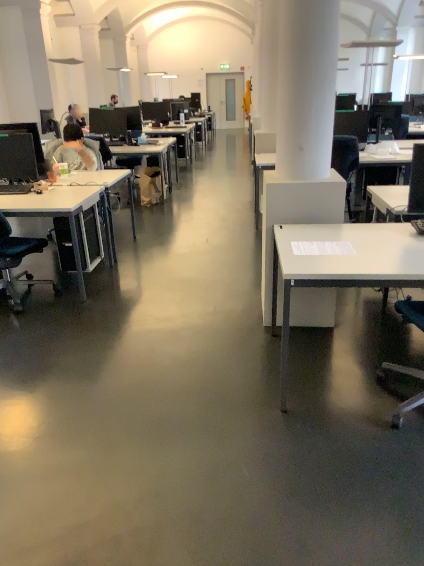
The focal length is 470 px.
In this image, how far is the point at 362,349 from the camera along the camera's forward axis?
282 cm

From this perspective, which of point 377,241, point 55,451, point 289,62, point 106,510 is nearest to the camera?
point 106,510

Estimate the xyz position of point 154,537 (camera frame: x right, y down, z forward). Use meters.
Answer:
(-0.20, 0.93, 1.67)

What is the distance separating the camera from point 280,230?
104 inches

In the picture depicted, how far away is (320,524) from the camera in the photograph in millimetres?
1702

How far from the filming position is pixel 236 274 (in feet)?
13.3

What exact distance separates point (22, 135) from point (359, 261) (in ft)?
10.2

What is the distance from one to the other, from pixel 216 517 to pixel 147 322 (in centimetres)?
169

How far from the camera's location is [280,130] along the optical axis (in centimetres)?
280

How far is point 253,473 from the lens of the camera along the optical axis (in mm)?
1934

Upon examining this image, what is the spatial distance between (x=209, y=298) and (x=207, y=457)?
5.59 ft

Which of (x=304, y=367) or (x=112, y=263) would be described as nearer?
(x=304, y=367)

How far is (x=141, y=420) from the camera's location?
7.46ft

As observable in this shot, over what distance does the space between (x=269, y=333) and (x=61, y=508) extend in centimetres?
160

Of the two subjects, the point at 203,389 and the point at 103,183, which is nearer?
the point at 203,389

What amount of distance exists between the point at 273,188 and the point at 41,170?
2.39m

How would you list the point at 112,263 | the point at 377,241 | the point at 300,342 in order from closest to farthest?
the point at 377,241
the point at 300,342
the point at 112,263

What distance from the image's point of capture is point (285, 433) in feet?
7.07

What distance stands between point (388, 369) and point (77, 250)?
7.90 ft

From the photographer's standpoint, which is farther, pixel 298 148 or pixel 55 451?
pixel 298 148

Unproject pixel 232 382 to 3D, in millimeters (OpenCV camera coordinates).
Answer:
(114, 578, 2559)

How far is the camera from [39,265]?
3.97 m

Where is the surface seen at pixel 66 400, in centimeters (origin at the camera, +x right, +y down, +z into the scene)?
(-76, 64, 244)
